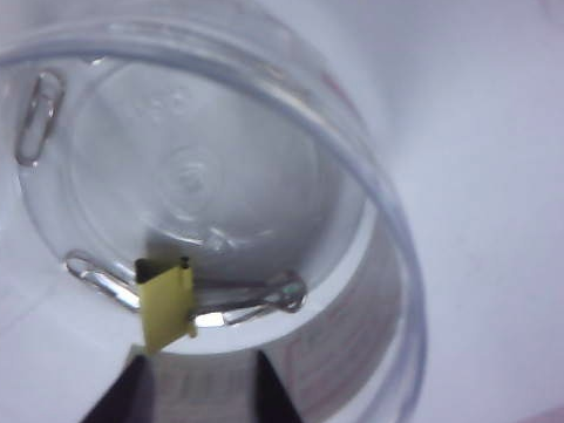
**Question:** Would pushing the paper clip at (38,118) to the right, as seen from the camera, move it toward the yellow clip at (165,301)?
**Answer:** Yes.

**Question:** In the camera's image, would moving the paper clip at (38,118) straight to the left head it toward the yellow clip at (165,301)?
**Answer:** No.

